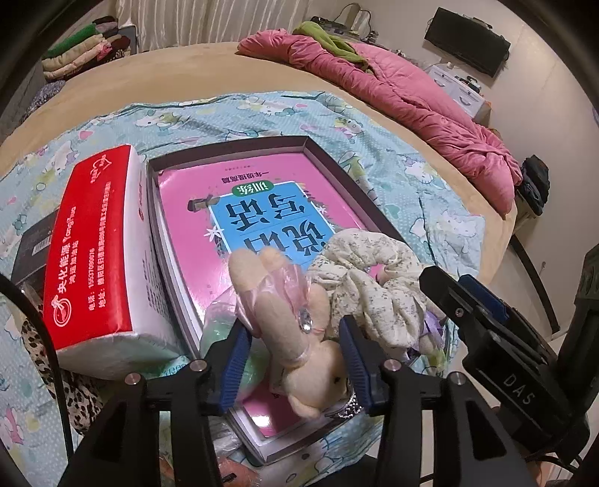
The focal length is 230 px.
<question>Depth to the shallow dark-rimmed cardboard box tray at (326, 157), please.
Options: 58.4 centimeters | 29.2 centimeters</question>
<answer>29.2 centimeters</answer>
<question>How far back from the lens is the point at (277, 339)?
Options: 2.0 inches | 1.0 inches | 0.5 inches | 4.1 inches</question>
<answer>4.1 inches</answer>
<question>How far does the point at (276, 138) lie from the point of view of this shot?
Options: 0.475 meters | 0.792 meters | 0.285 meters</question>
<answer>0.285 meters</answer>
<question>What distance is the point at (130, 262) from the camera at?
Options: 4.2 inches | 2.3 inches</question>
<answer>4.2 inches</answer>
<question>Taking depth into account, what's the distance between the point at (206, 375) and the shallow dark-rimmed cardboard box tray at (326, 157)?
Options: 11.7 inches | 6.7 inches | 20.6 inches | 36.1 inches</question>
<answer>11.7 inches</answer>
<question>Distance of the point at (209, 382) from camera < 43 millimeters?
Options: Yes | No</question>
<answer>No</answer>
